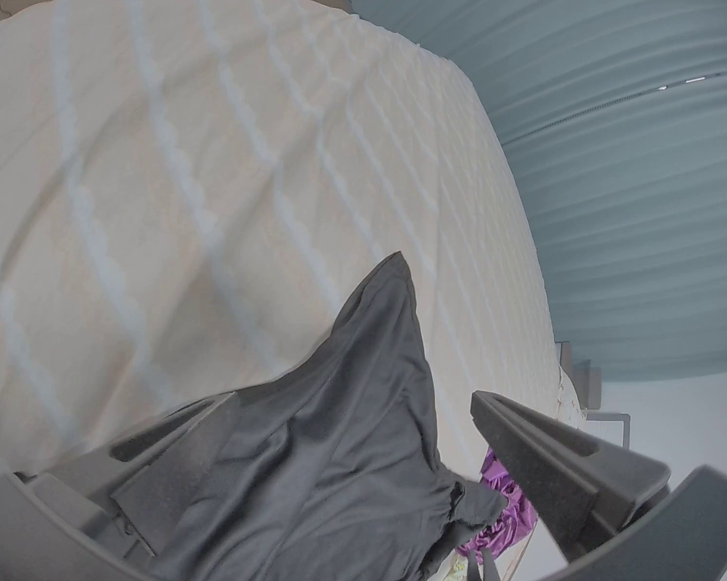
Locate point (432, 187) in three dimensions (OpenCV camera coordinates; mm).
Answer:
(110, -161, 374)

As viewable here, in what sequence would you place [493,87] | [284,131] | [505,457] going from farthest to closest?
[493,87] → [284,131] → [505,457]

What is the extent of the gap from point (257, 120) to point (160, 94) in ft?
0.28

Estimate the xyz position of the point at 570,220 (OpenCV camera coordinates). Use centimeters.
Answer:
(107.4, -34.3, 106.4)

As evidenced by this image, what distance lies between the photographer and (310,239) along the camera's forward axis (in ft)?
0.70

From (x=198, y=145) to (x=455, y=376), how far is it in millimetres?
415

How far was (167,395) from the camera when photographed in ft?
0.42

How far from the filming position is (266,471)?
0.16m

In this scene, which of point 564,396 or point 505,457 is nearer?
point 505,457

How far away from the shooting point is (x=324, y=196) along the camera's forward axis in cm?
22.9

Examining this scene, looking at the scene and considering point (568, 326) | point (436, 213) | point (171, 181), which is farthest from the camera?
point (568, 326)

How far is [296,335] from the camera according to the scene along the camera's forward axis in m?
0.20

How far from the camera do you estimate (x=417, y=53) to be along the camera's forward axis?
472 millimetres

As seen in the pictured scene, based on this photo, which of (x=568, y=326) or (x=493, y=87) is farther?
(x=568, y=326)

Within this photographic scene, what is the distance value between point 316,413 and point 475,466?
1.311ft

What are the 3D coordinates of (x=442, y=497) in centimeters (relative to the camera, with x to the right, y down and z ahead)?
(11.5, 30.0, 30.0)

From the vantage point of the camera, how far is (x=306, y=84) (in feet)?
0.73

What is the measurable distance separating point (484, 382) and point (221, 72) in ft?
1.91

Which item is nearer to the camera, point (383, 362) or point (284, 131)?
point (284, 131)

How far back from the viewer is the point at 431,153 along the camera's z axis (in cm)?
39.2

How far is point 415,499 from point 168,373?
31.2cm

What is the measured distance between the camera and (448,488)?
0.31 m

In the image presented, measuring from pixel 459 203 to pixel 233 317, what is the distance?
1.398ft
